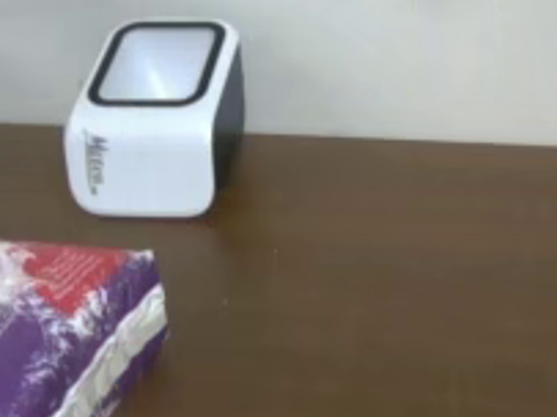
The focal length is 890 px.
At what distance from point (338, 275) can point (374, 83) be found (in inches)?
7.57

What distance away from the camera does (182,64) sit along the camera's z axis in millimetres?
569

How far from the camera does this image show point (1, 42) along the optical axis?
693 millimetres

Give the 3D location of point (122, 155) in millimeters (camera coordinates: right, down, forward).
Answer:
(-89, -31, 538)

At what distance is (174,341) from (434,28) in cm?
28.7

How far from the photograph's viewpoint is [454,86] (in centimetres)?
60.8

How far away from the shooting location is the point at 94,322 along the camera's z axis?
1.177 feet

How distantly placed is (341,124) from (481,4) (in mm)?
133

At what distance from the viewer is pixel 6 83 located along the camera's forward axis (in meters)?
0.707

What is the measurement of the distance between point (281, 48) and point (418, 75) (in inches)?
3.85

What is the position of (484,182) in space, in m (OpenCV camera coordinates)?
(0.134, -0.017, 0.567)

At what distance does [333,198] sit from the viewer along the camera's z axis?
0.563 m

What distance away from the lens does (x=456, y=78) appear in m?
0.604

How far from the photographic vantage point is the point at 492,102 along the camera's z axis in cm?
60.5

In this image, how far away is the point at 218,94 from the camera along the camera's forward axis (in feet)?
1.788

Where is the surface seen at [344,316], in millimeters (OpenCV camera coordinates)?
(34, 54, 444)
